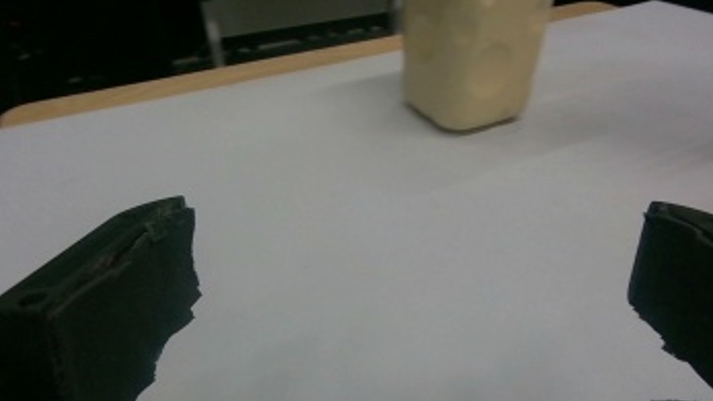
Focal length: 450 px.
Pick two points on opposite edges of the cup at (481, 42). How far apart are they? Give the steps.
Real size ≈ 9.5 cm
Endpoints: (405, 42), (541, 42)
Size in the image = 541 - 405 = 136 px
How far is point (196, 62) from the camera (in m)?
1.722
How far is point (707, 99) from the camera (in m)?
0.380
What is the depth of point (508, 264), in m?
0.230
